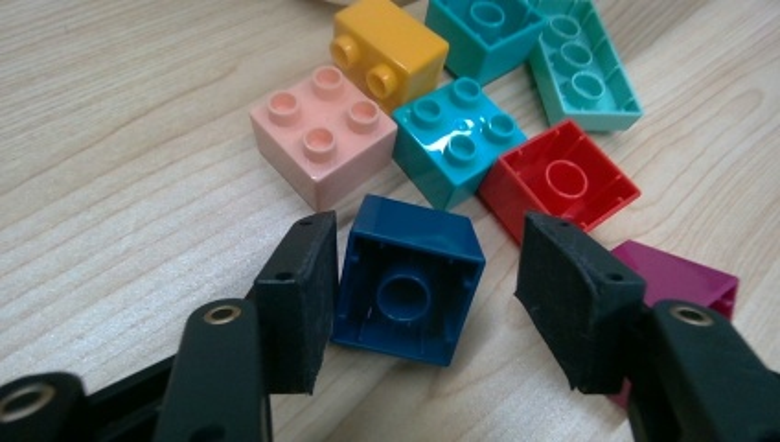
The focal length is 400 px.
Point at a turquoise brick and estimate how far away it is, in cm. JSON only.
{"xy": [458, 133], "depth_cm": 12.2}
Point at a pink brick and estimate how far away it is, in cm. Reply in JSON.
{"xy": [322, 129], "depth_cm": 11.1}
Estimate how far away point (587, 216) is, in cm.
11.6
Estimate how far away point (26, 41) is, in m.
0.139
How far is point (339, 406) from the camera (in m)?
0.102
